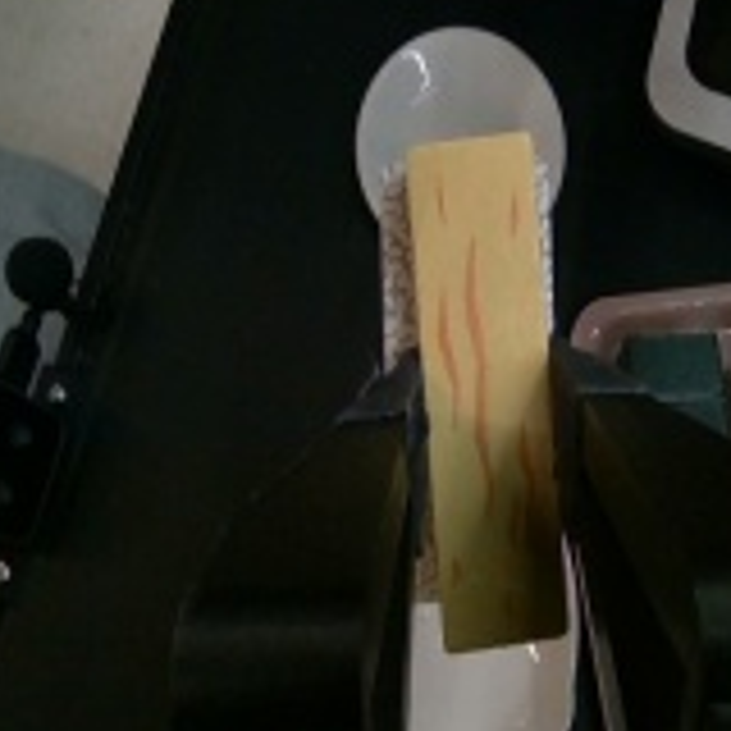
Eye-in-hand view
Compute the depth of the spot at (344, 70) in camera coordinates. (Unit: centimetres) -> Depth: 36.0 centimetres.
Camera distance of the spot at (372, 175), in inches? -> 13.1 inches, roughly.
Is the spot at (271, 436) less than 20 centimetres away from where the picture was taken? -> no
